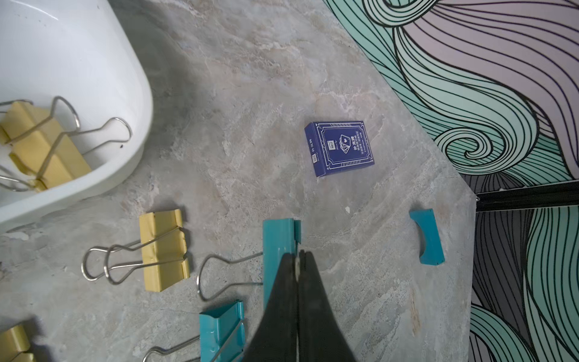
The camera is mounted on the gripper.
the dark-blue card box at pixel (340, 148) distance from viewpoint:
0.265 metres
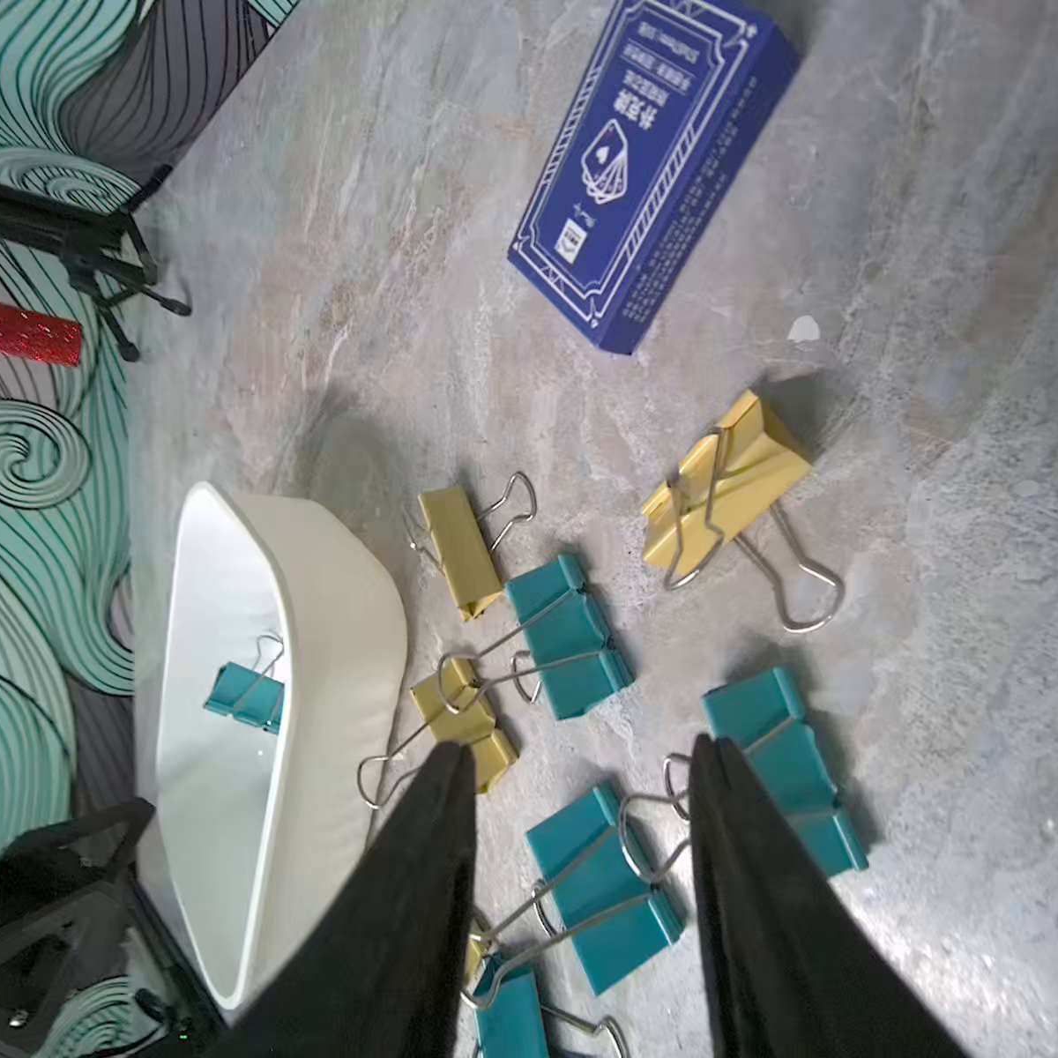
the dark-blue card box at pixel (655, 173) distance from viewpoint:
0.182 metres
